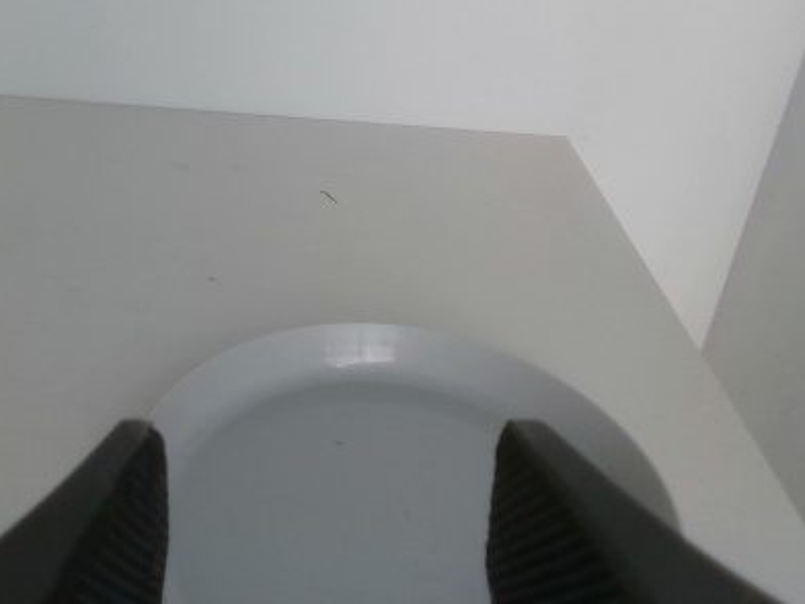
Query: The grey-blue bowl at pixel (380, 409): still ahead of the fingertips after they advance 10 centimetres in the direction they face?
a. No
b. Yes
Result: b.
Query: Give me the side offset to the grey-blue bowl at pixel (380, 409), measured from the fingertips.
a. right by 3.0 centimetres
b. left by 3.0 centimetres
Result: a.
